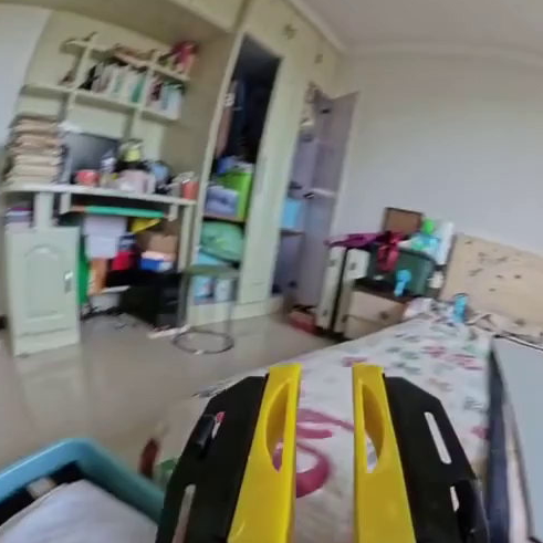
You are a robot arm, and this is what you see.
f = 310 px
**Estimate depth: the point at column 70, row 345. In meters, please. A rough figure will do. Tell me briefly.**
The point at column 70, row 345 sits about 2.0 m away.

**Determine whether the point at column 247, row 513 or the point at column 196, row 195 is closer to the camera. Tell me briefly.**
Closer: the point at column 247, row 513

**How far off is the point at column 53, row 290 from whoever took this picture? In meters, please. A rough figure will do. Tell me briefly.**
It's 1.9 m away.

**What is the direct line distance between the point at column 70, row 345 and the point at column 247, row 513? In meters, please. A rough figure will do. Tell me briefly.**
roughly 2.5 m

**Of the point at column 319, row 292 and the point at column 96, row 233, which one is farther from the camera? Tell me briefly.**
That's the point at column 319, row 292.

**Please report the distance between the lens and the point at column 501, row 122. In meters, please. A rough figure will do. Tell me briefly.**
Its depth is about 2.4 m.

**For the log: distance between the point at column 319, row 292 and the point at column 501, row 122? In meters, please. A rough figure will do. Tell me briefly.**
Straight line: 2.6 m.

